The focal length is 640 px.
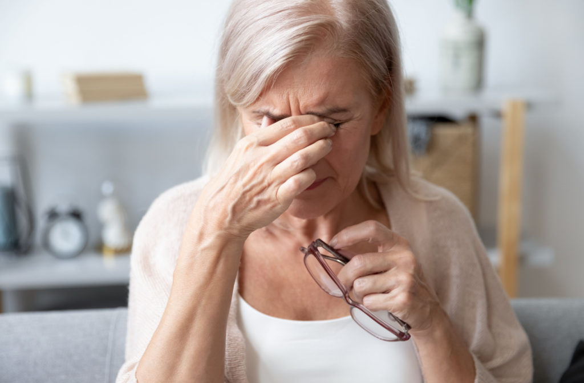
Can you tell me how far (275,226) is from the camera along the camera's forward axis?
1292 mm

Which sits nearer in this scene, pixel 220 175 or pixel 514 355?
pixel 220 175

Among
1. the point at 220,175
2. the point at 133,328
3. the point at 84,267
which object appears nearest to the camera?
the point at 220,175

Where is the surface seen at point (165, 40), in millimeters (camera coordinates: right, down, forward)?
(-492, -587, 2480)

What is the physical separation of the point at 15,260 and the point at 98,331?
44.1 inches

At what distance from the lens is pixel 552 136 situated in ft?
8.53

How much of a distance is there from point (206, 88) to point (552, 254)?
1.52 metres

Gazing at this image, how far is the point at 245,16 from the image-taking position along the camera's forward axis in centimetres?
107

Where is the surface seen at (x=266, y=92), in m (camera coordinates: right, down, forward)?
(-0.04, -0.16, 1.02)

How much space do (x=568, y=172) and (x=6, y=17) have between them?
2312mm

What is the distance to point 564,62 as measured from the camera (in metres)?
2.55

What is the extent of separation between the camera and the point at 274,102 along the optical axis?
40.0 inches

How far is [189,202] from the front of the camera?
1294 mm

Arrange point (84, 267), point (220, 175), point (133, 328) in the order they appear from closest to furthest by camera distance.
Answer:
point (220, 175) < point (133, 328) < point (84, 267)

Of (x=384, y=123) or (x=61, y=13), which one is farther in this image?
(x=61, y=13)

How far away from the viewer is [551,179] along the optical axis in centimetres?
264

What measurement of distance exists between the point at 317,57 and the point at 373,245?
44 cm

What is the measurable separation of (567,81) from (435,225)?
5.13 feet

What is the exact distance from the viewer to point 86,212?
2623 millimetres

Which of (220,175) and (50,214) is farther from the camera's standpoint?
(50,214)

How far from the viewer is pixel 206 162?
137 centimetres

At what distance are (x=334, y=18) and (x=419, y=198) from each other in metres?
0.45

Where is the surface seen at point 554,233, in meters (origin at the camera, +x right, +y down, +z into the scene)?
(1.11, 0.18, 2.69)
